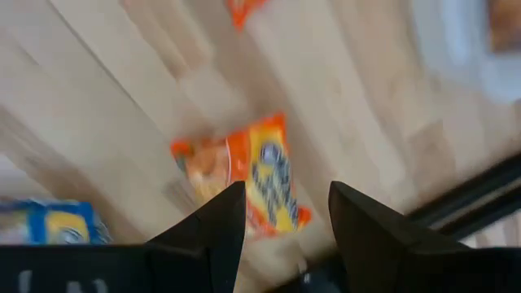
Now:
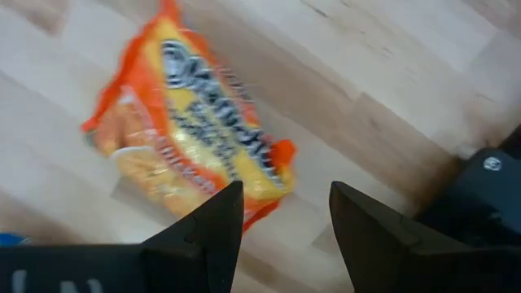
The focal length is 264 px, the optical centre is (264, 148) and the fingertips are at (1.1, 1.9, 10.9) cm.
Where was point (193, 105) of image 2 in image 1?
[269, 176]
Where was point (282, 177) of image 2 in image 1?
[298, 226]
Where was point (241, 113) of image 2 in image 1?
[290, 188]
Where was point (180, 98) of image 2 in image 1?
[263, 169]
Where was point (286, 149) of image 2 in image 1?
[306, 215]
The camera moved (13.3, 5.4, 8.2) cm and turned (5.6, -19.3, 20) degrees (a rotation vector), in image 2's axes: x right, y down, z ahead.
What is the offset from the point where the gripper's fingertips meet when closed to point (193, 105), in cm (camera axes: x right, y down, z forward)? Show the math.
Same point in image 1: (269, 176)
Lens distortion: small
Corrected for the turn = (269, 176) rotated by (-5.6, 19.3, -20) degrees = (376, 185)
Parallax in x = 376 - 193 = 183 px
Pixels from centre = 376 - 264 = 112 px
Depth = (focal length × move right - pixels from centre × move ahead) / parallax = (264 × 13.3 - 112 × 8.2) / 183 = (3511.2 - 918.4) / 183 = 2592.8 / 183 = 14.2 cm
Right of the camera = (x - centre x) × depth / focal length = (193 - 264) × 14.2 / 264 = -3.8 cm
Down from the camera = (y - centre y) × depth / focal length = (105 - 148) × 14.2 / 264 = -2.3 cm
Offset = (right, down, depth) - fingertips = (-3.8, -2.3, 14.2) - (1.1, 1.9, 10.9) = (-4.9, -4.2, 3.3) cm
If I closed now, would that point be between the fingertips? no
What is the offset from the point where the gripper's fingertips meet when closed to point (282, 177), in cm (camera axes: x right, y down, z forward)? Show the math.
Same point in image 1: (298, 226)
Lens distortion: small
Corrected for the turn = (298, 226) rotated by (-5.6, 19.3, -20) degrees = (433, 231)
Parallax in x = 433 - 282 = 151 px
Pixels from centre = 433 - 264 = 169 px
Depth = (focal length × move right - pixels from centre × move ahead) / parallax = (264 × 13.3 - 169 × 8.2) / 151 = (3511.2 - 1385.8) / 151 = 2125.4 / 151 = 14.1 cm
Right of the camera = (x - centre x) × depth / focal length = (282 - 264) × 14.1 / 264 = 1.0 cm
Down from the camera = (y - centre y) × depth / focal length = (177 - 148) × 14.1 / 264 = 1.5 cm
Offset = (right, down, depth) - fingertips = (1.0, 1.5, 14.1) - (1.1, 1.9, 10.9) = (-0.1, -0.4, 3.2) cm
If I closed now, would that point be between the fingertips? no
